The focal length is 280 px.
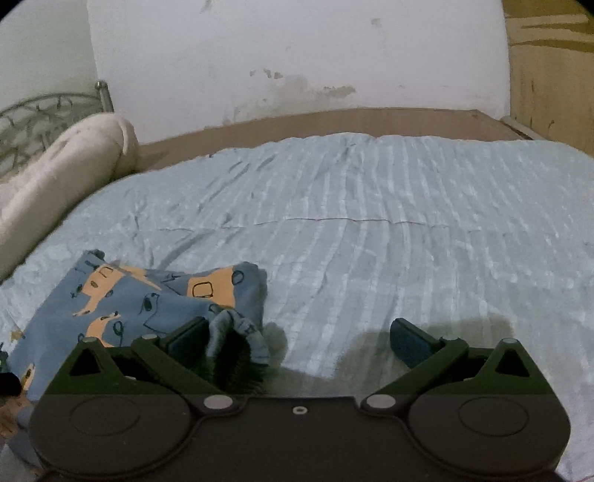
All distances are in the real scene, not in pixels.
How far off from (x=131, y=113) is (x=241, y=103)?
80.9 cm

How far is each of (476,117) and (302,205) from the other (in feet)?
3.058

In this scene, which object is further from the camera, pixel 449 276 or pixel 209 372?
pixel 449 276

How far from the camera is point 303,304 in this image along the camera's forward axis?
0.174 meters

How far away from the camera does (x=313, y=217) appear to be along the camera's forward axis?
0.254m

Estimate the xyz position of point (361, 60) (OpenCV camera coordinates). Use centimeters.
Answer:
(25.4, -82.3, 95.4)

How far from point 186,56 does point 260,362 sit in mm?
1554

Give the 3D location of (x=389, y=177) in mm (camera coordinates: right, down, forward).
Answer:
(98, -85, 289)

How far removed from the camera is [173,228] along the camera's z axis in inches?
12.03

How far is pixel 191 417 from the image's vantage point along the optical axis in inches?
1.89

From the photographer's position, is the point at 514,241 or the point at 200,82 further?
the point at 200,82

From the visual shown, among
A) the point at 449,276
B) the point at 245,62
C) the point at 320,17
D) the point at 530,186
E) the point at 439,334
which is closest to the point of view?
the point at 439,334

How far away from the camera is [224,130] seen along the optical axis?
1.110 metres

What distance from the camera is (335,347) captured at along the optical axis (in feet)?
0.471

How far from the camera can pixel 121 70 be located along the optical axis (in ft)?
3.811

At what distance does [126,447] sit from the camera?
3.4 centimetres

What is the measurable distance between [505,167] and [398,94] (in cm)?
94.2

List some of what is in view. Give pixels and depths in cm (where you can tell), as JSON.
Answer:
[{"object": "pants", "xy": [141, 297], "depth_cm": 16.3}, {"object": "bedsheet", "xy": [408, 223], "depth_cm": 22.5}, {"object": "metal headboard", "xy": [37, 119]}, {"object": "blanket", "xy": [67, 174]}]
